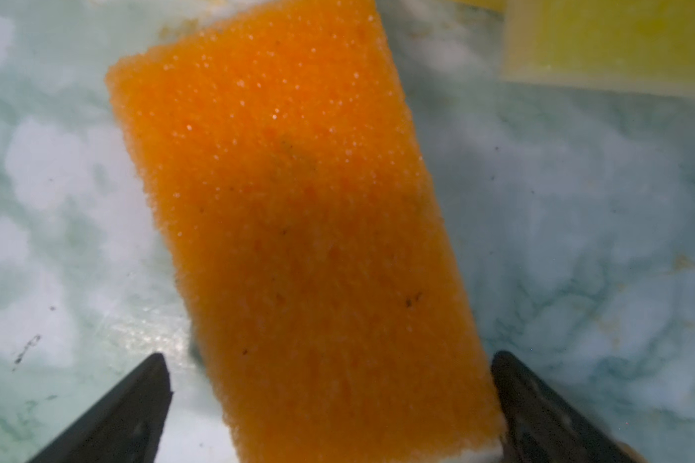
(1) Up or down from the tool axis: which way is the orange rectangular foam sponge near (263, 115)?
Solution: up
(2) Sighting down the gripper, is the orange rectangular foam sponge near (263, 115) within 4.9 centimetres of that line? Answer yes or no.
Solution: No.
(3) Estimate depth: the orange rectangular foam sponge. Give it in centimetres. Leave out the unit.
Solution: 8.2
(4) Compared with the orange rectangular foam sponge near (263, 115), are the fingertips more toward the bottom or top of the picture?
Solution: Bottom.
